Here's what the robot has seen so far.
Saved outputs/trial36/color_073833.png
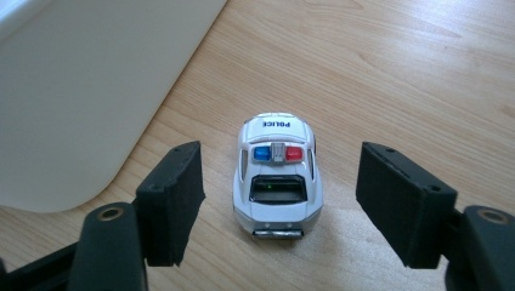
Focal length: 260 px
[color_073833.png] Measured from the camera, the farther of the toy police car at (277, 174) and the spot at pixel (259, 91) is the spot at pixel (259, 91).
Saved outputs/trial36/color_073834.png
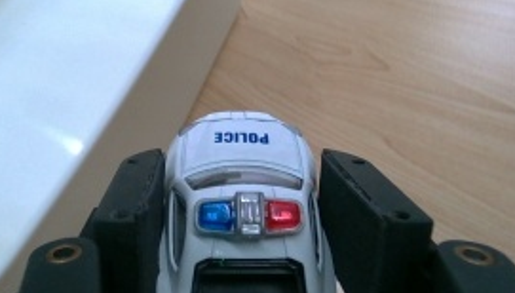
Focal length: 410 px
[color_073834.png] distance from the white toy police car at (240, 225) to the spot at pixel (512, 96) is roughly 23 cm
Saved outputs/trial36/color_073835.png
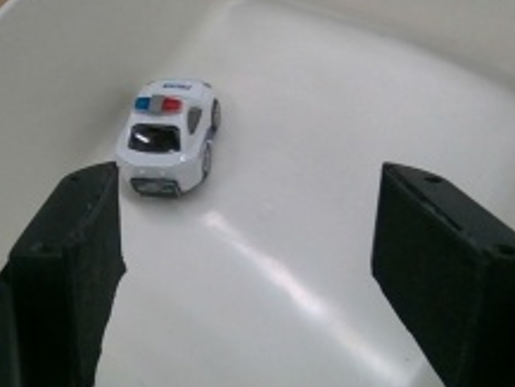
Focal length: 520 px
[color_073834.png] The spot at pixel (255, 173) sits 10 cm from the camera.
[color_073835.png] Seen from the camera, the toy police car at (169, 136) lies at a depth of 22 cm.
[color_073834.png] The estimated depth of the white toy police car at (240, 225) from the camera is 9 cm.
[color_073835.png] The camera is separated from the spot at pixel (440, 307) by 8 cm.
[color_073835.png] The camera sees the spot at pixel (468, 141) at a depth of 25 cm.
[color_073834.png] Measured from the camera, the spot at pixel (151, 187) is 8 cm away.
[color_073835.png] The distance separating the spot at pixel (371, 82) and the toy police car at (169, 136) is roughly 11 cm.
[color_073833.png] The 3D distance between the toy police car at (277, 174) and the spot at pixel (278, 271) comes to 5 cm.
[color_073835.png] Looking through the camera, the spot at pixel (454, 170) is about 24 cm away.
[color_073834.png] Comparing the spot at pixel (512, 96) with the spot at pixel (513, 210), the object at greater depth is the spot at pixel (512, 96).
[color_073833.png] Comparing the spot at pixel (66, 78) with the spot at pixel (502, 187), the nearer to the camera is the spot at pixel (66, 78).
